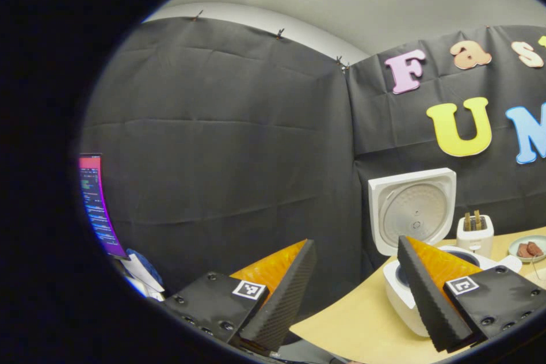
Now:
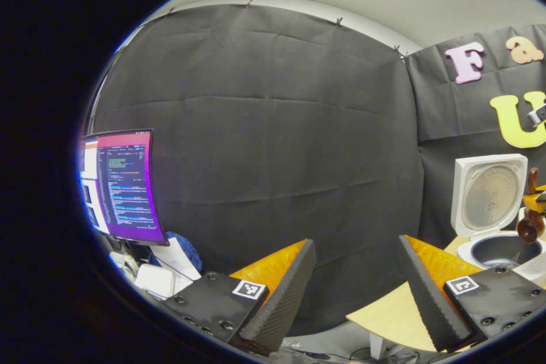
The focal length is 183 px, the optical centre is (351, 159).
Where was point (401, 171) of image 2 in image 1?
[336, 186]
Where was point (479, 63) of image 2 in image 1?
[419, 72]
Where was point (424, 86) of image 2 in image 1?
[361, 97]
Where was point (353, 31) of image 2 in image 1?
[293, 43]
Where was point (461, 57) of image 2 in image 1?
[400, 67]
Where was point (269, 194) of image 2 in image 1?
[202, 216]
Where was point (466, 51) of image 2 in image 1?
[407, 60]
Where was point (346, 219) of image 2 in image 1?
[280, 237]
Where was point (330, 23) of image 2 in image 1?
[271, 35]
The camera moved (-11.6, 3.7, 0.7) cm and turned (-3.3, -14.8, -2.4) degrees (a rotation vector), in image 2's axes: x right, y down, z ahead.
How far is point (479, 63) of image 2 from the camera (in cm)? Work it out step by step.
Match in image 1: (419, 72)
Lens distortion: too large to triangulate
Depth ≈ 78.6 cm
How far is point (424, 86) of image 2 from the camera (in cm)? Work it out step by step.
Match in image 1: (361, 97)
Lens distortion: too large to triangulate
Depth ≈ 117.3 cm
